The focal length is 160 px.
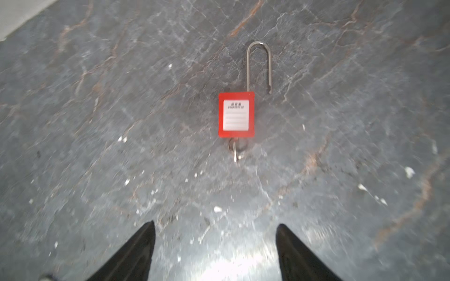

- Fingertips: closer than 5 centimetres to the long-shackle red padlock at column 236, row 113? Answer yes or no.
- no
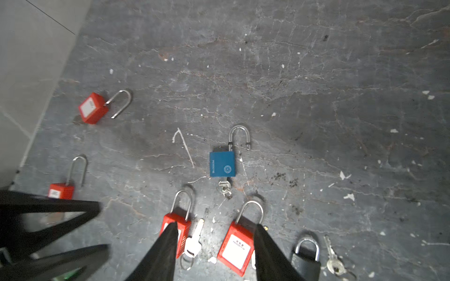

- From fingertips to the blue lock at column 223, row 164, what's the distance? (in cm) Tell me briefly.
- Approximately 13.5 centimetres.
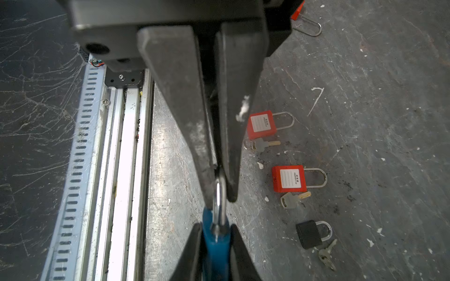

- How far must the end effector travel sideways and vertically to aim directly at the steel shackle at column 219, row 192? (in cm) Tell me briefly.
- 0.3 centimetres to the right and 3.0 centimetres up, roughly.
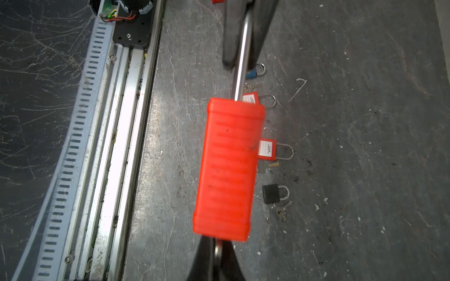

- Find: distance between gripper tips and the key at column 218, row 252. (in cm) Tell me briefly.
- 2.6 centimetres from the fingertips.
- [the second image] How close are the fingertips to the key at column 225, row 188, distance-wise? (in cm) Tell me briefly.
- approx 14.2 centimetres
